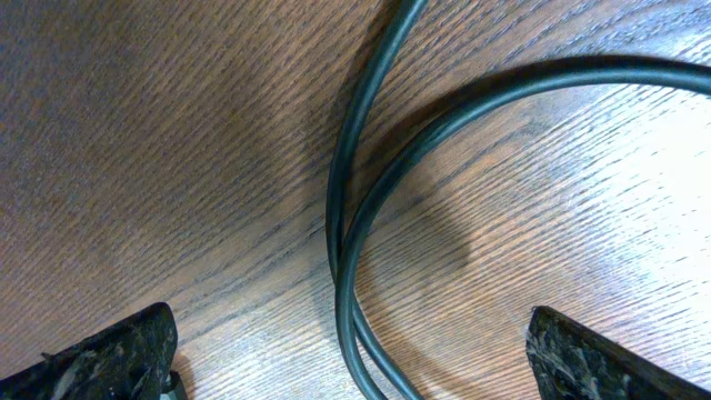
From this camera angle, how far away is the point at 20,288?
0.157 meters

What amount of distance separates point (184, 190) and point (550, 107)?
114 mm

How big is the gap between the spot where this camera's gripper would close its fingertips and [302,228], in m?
0.039

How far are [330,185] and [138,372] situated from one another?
0.066m

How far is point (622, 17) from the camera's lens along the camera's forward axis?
0.270ft

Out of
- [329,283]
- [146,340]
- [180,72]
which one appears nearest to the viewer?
[146,340]

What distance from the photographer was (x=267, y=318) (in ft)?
0.462

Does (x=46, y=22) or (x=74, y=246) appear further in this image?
(x=74, y=246)

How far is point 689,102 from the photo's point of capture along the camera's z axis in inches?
3.45

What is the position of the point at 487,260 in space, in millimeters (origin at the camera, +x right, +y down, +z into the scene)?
(43, 20, 115)

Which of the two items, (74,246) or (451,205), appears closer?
(451,205)

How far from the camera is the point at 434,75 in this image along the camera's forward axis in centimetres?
9.4

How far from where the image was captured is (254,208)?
120mm

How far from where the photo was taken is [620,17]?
0.270ft

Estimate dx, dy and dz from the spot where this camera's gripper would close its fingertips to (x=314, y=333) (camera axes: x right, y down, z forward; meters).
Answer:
(-0.014, 0.018, 0.045)

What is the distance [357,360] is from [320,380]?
0.095 feet

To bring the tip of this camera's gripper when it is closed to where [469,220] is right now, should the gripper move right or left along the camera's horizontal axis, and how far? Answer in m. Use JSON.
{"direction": "right", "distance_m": 0.036}

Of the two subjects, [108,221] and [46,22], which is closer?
[46,22]

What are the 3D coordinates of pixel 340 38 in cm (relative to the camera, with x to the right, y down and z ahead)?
(-0.3, -4.2, 9.4)

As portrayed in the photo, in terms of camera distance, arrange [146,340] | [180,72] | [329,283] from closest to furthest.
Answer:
1. [146,340]
2. [180,72]
3. [329,283]

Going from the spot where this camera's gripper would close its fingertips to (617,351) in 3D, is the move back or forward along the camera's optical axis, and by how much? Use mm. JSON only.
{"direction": "back", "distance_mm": 26}

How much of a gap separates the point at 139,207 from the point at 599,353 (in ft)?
0.458

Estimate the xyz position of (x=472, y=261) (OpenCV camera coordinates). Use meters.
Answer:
(0.039, 0.020, 0.116)

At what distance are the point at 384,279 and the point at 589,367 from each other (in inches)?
2.51

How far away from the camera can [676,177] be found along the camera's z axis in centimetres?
9.5

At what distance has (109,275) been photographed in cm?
14.5

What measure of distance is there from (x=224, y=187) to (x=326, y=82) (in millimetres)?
49
